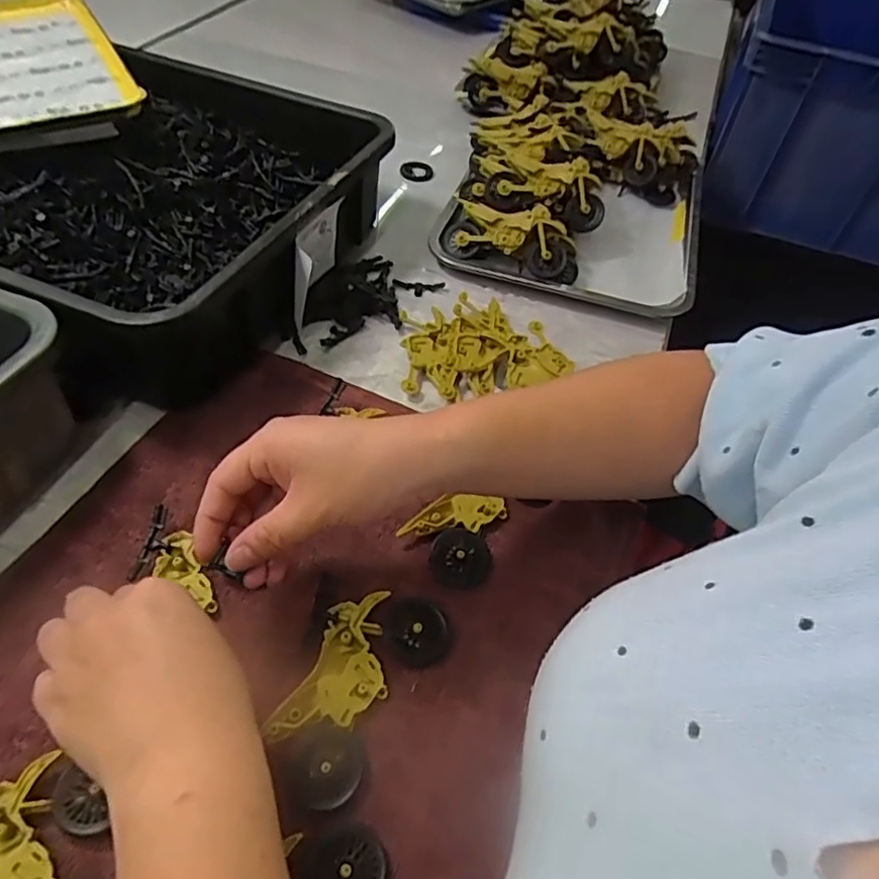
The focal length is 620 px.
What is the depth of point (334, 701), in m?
0.335
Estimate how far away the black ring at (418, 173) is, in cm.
73.9
